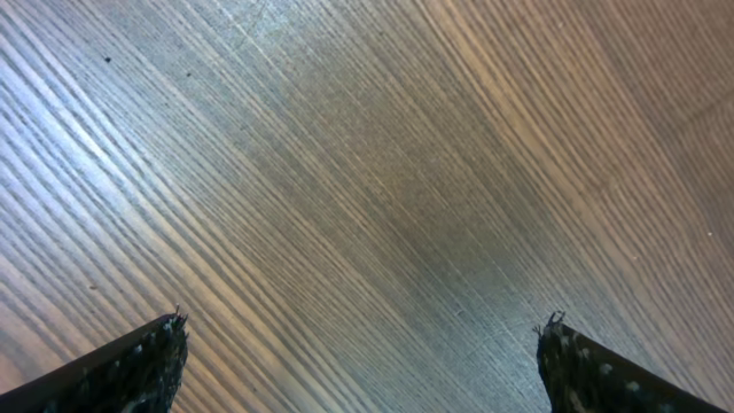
Input: I want to know how far point (x=196, y=279) is from the camera. Use a full sentence.
Output: The distance between the camera and point (x=196, y=279) comes out to 168 mm.
Input: I want to know how far point (x=655, y=280) is from the camera. Use a full sentence.
Output: The distance between the camera and point (x=655, y=280) comes out to 168 mm.
Input: I want to know how far point (x=554, y=131) is from the camera. Use a full sentence.
Output: The distance between the camera and point (x=554, y=131) comes out to 152 mm.
Input: I want to know how far point (x=543, y=18) is from the camera. Use a full sentence.
Output: The distance between the camera and point (x=543, y=18) comes out to 142 mm.
